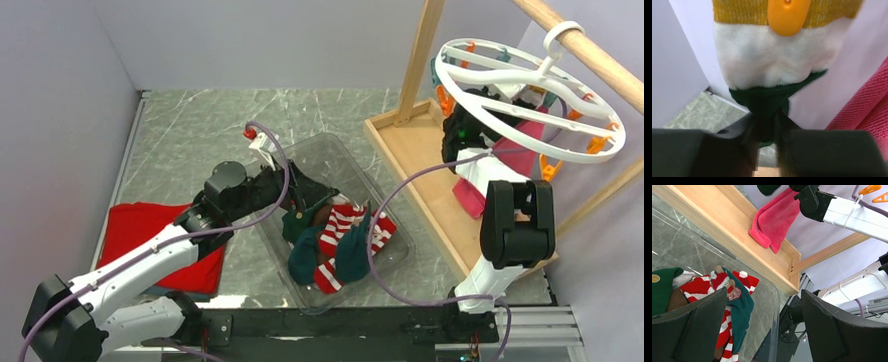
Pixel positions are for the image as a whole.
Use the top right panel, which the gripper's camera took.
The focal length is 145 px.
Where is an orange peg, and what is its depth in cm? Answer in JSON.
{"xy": [788, 16], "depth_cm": 6.5}
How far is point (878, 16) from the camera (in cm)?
16.0
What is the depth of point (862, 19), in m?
0.168
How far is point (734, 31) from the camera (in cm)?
7.2
